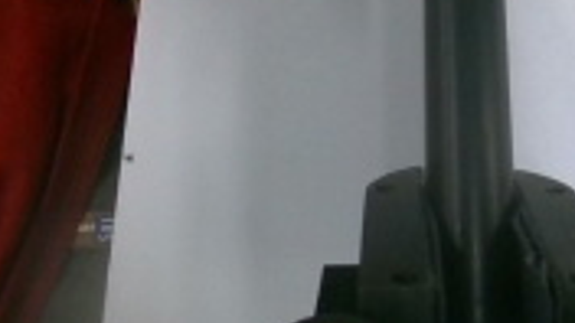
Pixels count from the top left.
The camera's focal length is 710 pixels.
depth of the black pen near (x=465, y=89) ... 8.4 cm.
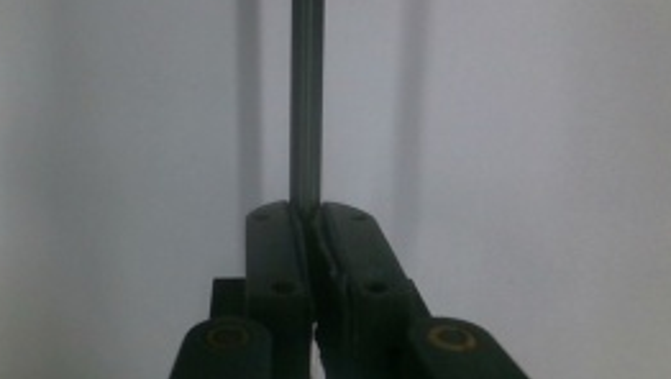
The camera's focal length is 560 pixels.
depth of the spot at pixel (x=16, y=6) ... 14.1 cm.
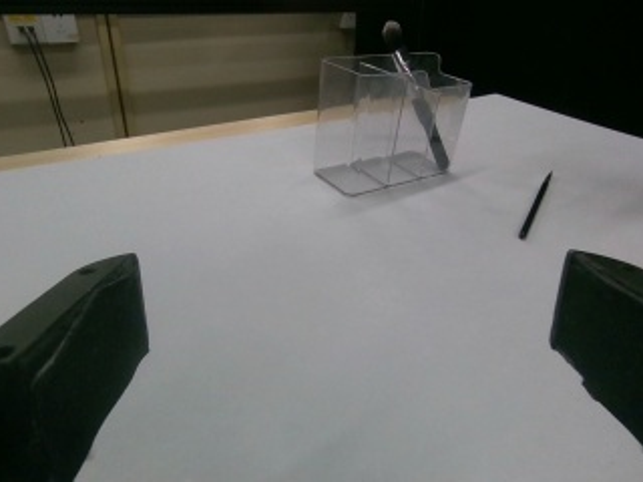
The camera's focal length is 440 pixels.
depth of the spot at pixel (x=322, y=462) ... 17.6 cm.
